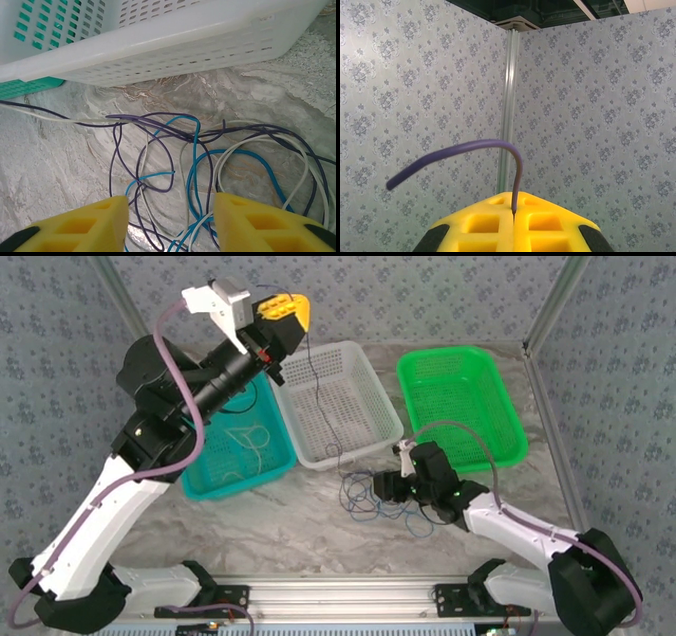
Say how the jaws should travel, in their own frame, to arrive at the teal basket seen at [26, 86].
18.7 cm left, then 0.5 cm up, then 19.4 cm forward
